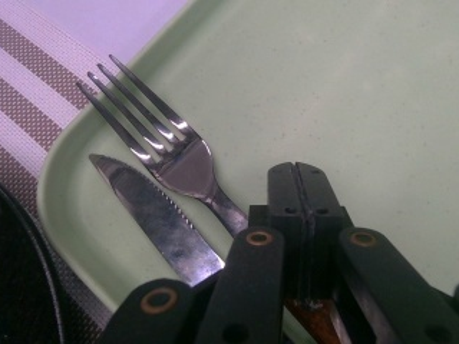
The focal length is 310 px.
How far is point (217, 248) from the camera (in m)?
0.114
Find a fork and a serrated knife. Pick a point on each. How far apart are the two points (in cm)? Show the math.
Fork: pixel (181, 169), depth ≈ 12.3 cm
Serrated knife: pixel (192, 258), depth ≈ 11.2 cm
Difference across the image ≈ 3.3 cm
Depth difference = 12.3 - 11.2 = 1.1 cm
Total distance = sqrt(difference across the image^2 + depth difference^2) = sqrt(3.3^2 + 1.1^2) = 3.5 cm
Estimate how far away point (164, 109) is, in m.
0.129
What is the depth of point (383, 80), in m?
0.128
